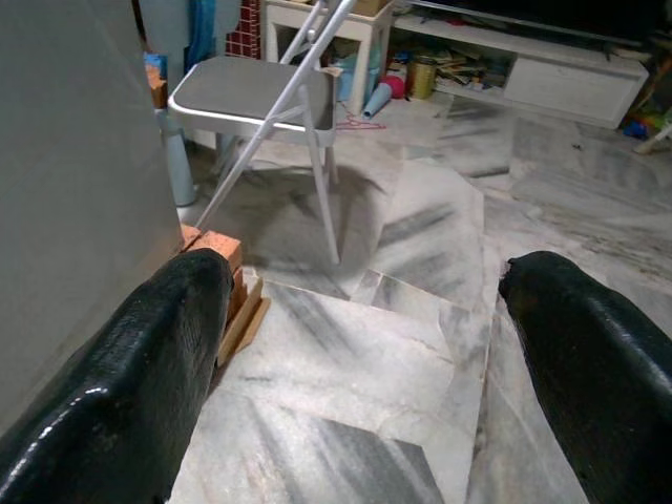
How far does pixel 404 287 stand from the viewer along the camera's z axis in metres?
1.143

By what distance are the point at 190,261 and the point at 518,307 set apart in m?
0.072

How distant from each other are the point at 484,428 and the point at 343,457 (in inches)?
12.09

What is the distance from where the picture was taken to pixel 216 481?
0.765 meters

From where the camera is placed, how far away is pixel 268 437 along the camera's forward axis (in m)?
0.828

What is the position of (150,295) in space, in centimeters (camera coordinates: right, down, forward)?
(-3.3, 0.8, 7.3)

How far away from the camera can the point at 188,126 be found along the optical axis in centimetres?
92.5

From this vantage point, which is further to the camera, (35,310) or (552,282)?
(35,310)

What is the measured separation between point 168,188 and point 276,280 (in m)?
0.417

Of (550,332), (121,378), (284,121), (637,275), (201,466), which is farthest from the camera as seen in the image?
(637,275)

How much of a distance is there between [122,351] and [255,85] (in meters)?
1.083

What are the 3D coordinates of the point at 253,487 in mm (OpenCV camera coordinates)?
(-152, 436, 765)

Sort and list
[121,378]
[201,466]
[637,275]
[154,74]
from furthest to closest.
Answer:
[637,275]
[154,74]
[201,466]
[121,378]

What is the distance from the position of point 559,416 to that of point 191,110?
3.160 ft

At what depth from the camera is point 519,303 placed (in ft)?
0.309

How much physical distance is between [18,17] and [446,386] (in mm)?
944

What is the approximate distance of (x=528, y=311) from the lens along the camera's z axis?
90 millimetres

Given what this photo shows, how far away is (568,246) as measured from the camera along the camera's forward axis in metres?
1.351

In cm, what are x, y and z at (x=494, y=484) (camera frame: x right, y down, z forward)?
(30.5, 45.8, 81.4)

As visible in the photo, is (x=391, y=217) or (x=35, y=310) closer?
(x=35, y=310)

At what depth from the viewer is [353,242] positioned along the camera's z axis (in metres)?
1.254

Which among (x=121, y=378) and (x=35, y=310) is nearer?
(x=121, y=378)

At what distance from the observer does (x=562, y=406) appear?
7.9cm
